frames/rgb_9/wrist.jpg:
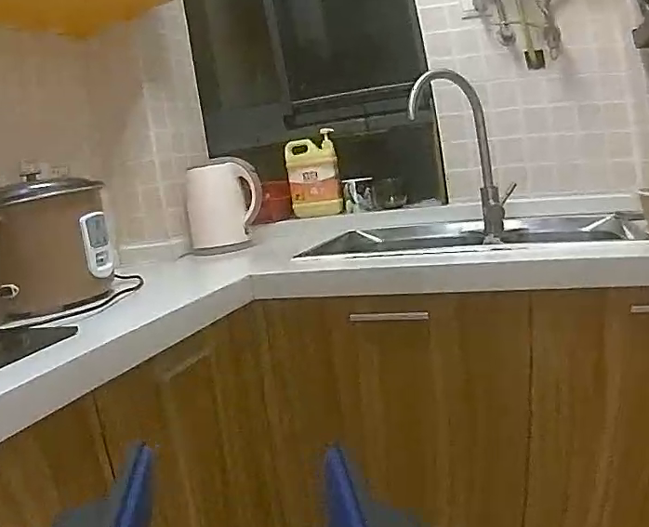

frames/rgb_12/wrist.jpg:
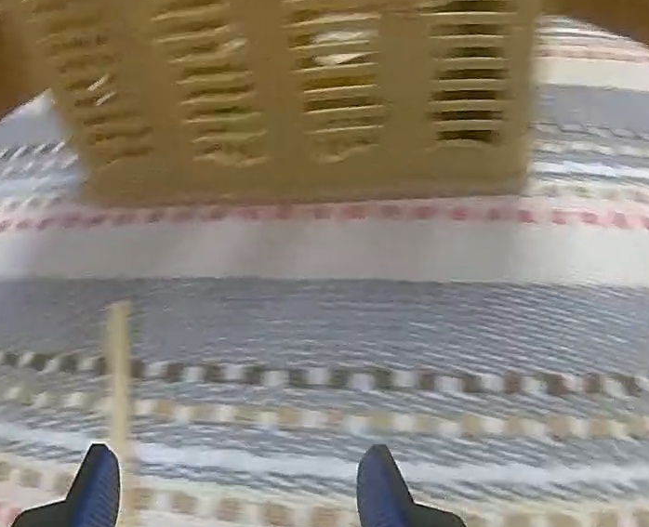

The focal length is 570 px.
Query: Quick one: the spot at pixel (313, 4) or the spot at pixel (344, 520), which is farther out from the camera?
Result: spot at pixel (313, 4)
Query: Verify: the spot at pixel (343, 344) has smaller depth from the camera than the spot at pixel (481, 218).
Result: yes
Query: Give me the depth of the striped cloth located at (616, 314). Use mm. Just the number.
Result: 178
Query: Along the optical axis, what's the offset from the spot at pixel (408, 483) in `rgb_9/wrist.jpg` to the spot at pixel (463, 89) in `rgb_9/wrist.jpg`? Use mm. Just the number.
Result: 385
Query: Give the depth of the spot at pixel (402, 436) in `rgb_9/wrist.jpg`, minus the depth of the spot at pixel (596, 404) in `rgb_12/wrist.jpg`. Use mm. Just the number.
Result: 992
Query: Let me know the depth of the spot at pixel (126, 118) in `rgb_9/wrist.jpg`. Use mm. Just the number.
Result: 1869
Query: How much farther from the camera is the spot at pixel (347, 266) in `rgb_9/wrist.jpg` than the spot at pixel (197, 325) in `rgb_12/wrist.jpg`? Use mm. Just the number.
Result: 921
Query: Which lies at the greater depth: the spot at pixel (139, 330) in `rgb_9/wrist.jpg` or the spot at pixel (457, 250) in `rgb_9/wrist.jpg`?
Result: spot at pixel (457, 250) in `rgb_9/wrist.jpg`
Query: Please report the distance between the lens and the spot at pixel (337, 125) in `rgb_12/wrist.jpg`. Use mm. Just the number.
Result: 206
